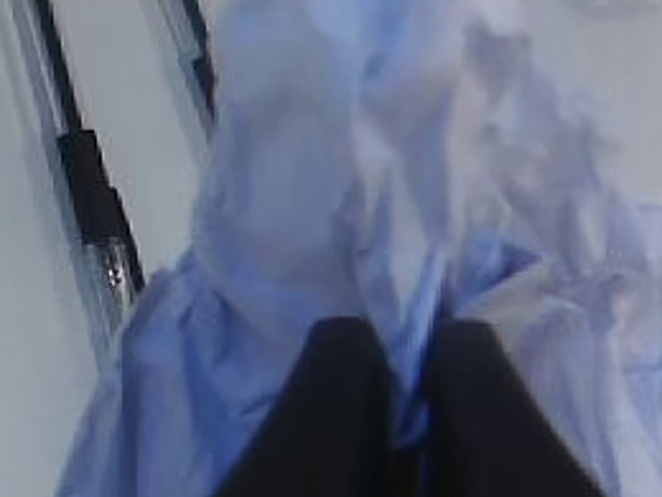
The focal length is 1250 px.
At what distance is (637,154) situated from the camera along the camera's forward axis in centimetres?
42.2

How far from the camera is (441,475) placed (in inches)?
3.66

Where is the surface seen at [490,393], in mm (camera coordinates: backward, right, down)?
(-102, 13, 11)

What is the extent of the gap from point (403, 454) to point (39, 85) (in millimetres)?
257

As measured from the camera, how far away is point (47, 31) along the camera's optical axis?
337 millimetres

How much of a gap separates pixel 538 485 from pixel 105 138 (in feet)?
0.878

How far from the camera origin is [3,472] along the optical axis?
1.065 ft

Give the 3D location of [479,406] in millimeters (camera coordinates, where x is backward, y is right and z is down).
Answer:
(-99, 12, 12)

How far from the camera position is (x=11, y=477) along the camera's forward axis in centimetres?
32.6

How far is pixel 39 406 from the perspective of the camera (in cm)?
33.0

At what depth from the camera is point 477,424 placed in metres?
0.096

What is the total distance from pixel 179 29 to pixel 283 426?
0.272 metres

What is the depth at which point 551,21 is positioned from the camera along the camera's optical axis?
1.352 ft

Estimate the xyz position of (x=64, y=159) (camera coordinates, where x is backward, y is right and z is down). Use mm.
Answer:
(-334, -70, -24)

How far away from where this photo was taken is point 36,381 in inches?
12.99
